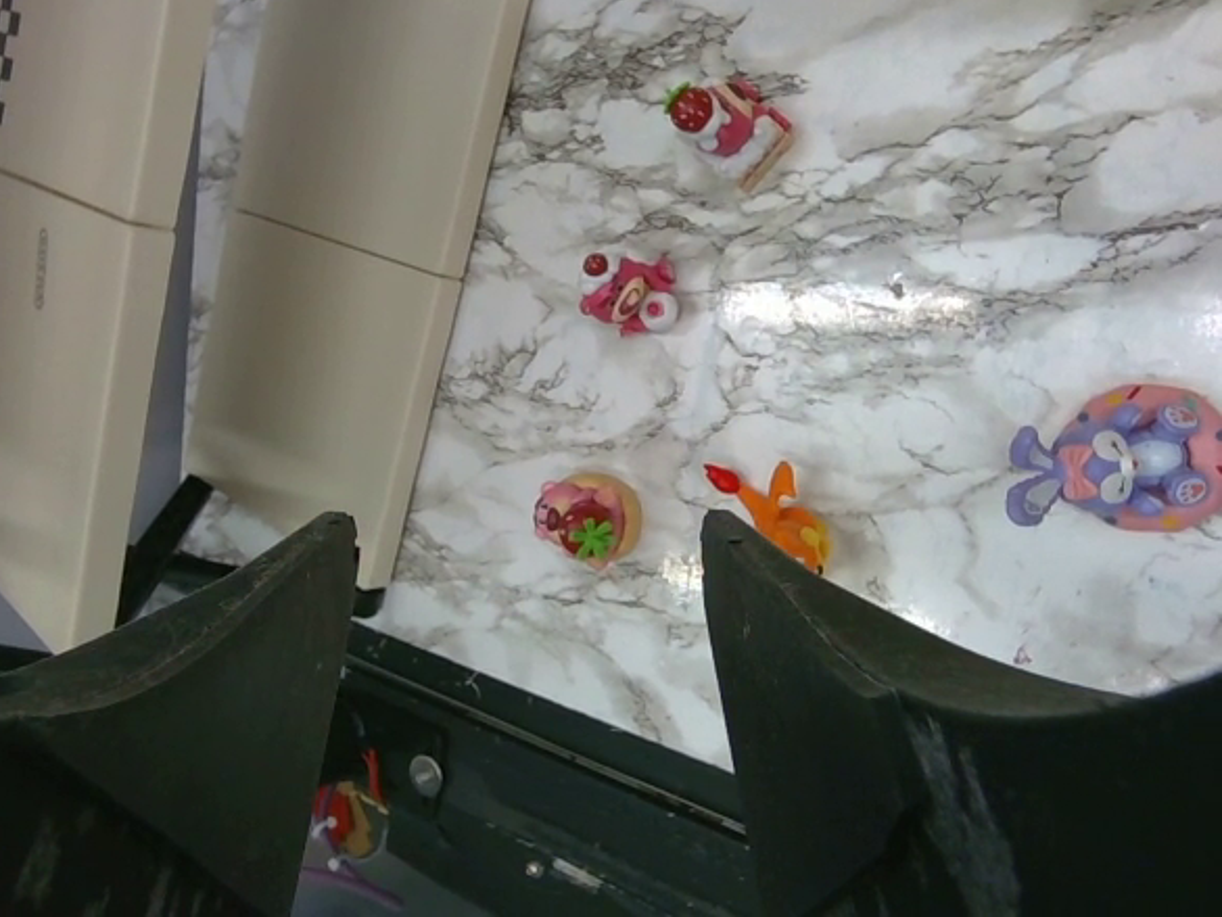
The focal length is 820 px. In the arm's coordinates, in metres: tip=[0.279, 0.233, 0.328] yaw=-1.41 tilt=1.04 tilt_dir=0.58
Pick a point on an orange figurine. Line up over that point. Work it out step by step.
Orange figurine: pixel (792, 529)
Spot straight below the gripper: (905, 472)
Gap right in the picture ~ -0.047 m
Gap up in the picture ~ -0.027 m
Picture right, in the arm's axes = (cos(yaw), sin(yaw)) = (cos(-1.41), sin(-1.41)) = (0.160, -0.987)
Picture up, in the arm's axes = (-sin(yaw), cos(yaw)) = (0.987, 0.160)
Move = gap right * picture right + gap up * picture up = -0.047 * (0.160, -0.987) + (-0.027) * (0.987, 0.160) = (-0.034, 0.042) m
Target = tip + move = (0.279, 0.233) + (-0.034, 0.042) = (0.245, 0.275) m
Distance to move = sqrt((-0.034)**2 + 0.042**2) = 0.054 m
Lined up already (within 0.02 m)? 0.054 >= 0.02, so no
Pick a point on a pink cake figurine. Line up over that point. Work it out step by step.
Pink cake figurine: pixel (625, 291)
Spot straight below the gripper: (905, 472)
Gap right in the picture ~ -0.129 m
Gap up in the picture ~ 0.099 m
Picture right, in the arm's axes = (cos(yaw), sin(yaw)) = (cos(-1.41), sin(-1.41)) = (0.160, -0.987)
Picture up, in the arm's axes = (-sin(yaw), cos(yaw)) = (0.987, 0.160)
Move = gap right * picture right + gap up * picture up = -0.129 * (0.160, -0.987) + 0.099 * (0.987, 0.160) = (0.077, 0.143) m
Target = tip + move = (0.279, 0.233) + (0.077, 0.143) = (0.356, 0.376) m
Distance to move = sqrt(0.077**2 + 0.143**2) = 0.162 m
Lined up already (within 0.02 m)? 0.162 >= 0.02, so no
